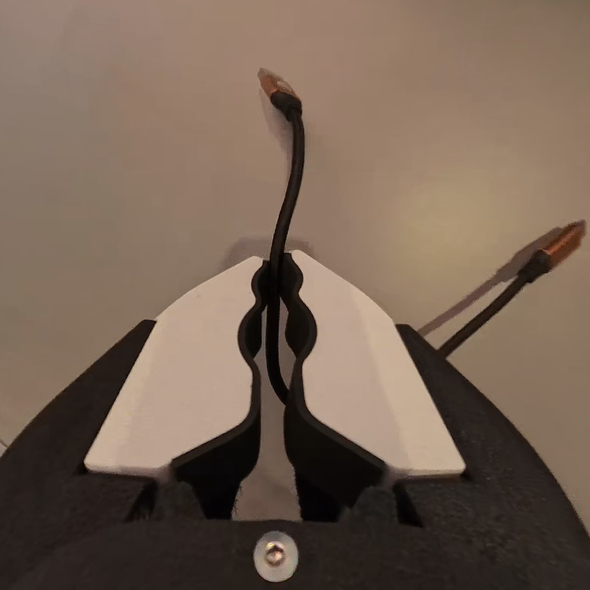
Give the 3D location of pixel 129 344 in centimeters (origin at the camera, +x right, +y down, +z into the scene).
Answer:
(-3.8, 1.1, 8.7)

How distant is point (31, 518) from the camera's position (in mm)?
56

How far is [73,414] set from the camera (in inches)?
2.77

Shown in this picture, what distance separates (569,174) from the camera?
0.582ft

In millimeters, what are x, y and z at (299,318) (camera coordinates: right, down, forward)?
(1, 6, 99)

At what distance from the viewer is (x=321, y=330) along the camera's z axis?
93 millimetres

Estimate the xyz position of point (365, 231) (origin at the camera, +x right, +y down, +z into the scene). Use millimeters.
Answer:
(35, -32, 194)

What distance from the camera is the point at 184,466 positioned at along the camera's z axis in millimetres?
64

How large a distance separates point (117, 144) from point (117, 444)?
193 mm

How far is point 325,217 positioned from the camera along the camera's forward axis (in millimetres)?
197

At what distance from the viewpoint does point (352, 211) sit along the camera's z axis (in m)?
0.194

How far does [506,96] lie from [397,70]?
5.1 centimetres

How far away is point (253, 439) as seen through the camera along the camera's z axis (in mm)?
72

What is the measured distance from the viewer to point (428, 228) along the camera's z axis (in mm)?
190

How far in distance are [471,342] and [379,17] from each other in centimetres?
16.2

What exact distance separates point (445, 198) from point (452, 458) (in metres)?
0.148
